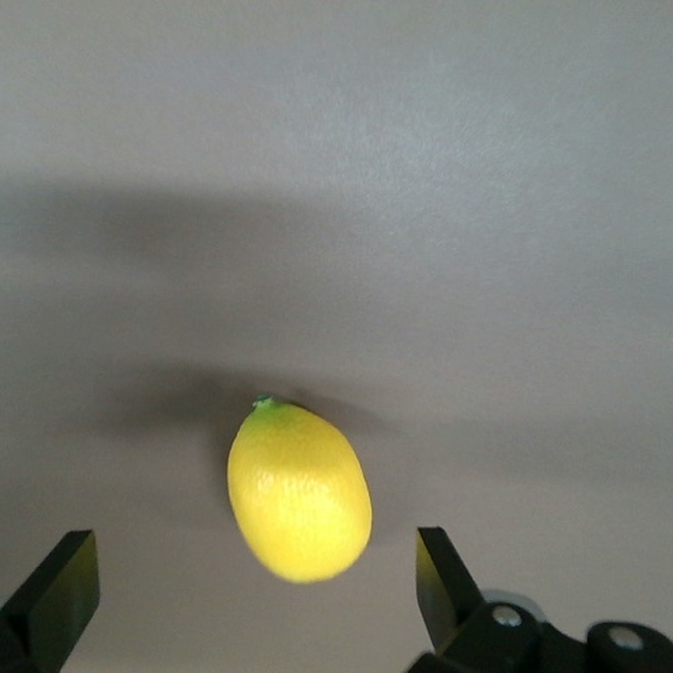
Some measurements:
Input: does the gripper need to shift left to line up with the lemon near <300, 491>
Output: No
Input: If the end effector travels 200 mm straight along where it's pointed, does it stop short of the lemon near <300, 491>?
Output: No
